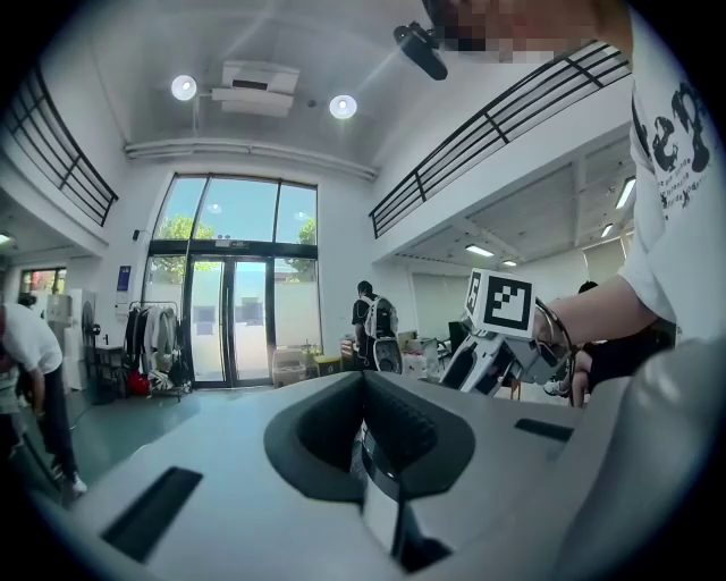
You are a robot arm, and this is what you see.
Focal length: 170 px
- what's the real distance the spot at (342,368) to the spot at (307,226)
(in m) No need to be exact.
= 3.5
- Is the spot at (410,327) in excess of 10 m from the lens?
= Nope
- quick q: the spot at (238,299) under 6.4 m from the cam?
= Yep
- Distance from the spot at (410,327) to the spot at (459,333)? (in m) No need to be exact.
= 1.9
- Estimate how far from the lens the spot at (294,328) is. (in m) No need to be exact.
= 3.6
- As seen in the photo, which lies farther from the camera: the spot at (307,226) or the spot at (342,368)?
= spot at (307,226)
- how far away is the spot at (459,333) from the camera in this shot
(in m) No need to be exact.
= 5.2
